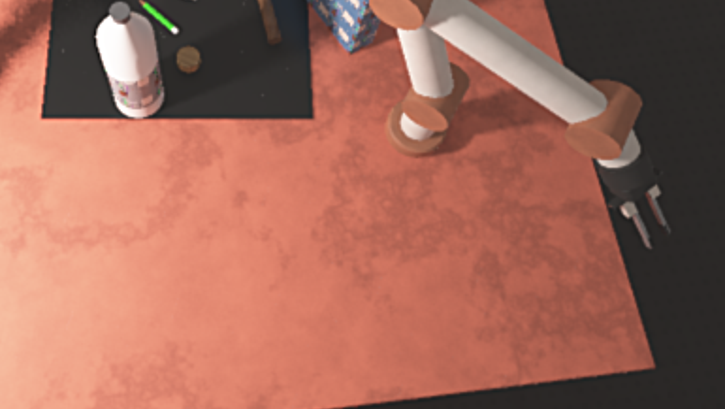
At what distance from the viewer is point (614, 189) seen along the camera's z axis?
1.284 m

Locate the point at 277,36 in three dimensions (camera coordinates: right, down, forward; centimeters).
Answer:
(-15.7, -31.3, 144.7)

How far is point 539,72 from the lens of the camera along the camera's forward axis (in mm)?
1142

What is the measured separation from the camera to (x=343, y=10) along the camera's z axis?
1397 millimetres

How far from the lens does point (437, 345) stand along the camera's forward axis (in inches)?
53.83

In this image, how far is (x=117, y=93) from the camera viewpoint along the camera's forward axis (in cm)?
129.9

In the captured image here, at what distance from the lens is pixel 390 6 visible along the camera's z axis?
1.065 metres

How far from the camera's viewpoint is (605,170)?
4.137 ft

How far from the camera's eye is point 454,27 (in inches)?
42.94

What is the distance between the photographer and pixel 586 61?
2.534 meters
